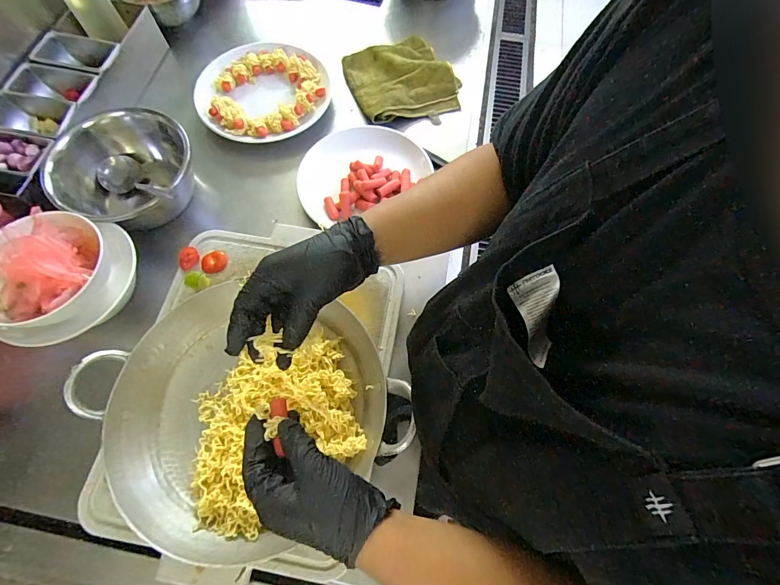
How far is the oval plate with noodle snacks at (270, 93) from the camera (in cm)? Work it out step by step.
Endpoints: (193, 93), (330, 93)
True size ≈ 27.1 cm
Size in the image = 330 − 193 = 137 px
Focal length ≈ 370 px
Depth = focal length × true size ÷ size in the image = 370 × 27.1 ÷ 137 = 73.2 cm
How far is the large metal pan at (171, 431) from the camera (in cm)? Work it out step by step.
Endpoints: (111, 496), (375, 345)
True size ≈ 39.9 cm
Size in the image = √((375 − 111)² + (496 − 345)²) = 304 px
Depth = focal length × true size ÷ size in the image = 370 × 39.9 ÷ 304 = 48.6 cm
